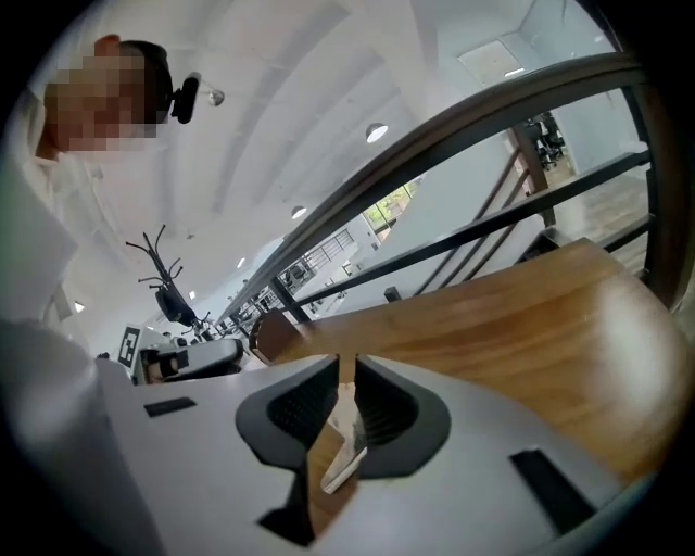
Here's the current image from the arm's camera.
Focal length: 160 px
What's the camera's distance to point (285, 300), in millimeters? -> 801 mm
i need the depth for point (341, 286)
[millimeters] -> 561 mm
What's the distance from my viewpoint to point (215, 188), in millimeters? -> 3307 mm
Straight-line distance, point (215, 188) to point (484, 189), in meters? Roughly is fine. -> 5.44 m
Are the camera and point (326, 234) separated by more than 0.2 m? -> yes
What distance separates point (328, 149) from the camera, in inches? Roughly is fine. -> 176 in
